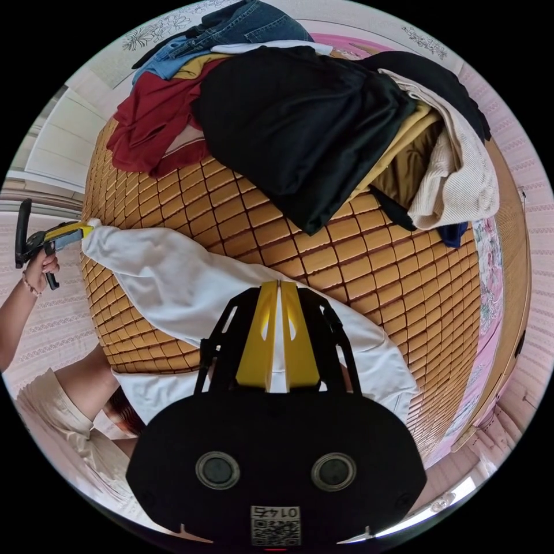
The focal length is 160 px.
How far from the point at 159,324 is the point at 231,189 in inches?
8.54

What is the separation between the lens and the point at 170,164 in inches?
7.21

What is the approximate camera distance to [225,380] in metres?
0.056

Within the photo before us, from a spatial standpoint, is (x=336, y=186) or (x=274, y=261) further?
(x=274, y=261)

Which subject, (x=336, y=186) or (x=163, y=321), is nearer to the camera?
(x=336, y=186)

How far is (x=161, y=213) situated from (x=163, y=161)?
0.100 meters

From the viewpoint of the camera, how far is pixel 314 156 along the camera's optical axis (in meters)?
0.117

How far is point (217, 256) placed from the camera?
0.188 meters

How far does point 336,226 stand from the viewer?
7.07 inches

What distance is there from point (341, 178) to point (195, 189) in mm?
188

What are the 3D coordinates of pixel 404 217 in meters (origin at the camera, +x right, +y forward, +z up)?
(0.156, 0.151, 0.078)

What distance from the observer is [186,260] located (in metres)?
0.191

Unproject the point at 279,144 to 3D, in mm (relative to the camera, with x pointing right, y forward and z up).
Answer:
(2, 107, 116)

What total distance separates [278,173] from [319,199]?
46 mm

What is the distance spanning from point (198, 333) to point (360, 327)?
0.694 feet

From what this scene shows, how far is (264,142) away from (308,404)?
177 millimetres

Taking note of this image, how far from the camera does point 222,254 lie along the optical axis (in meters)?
0.192

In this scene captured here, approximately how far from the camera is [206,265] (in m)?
0.187

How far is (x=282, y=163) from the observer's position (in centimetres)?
11.8

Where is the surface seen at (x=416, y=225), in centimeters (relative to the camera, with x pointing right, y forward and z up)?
(16.9, 14.4, 6.8)
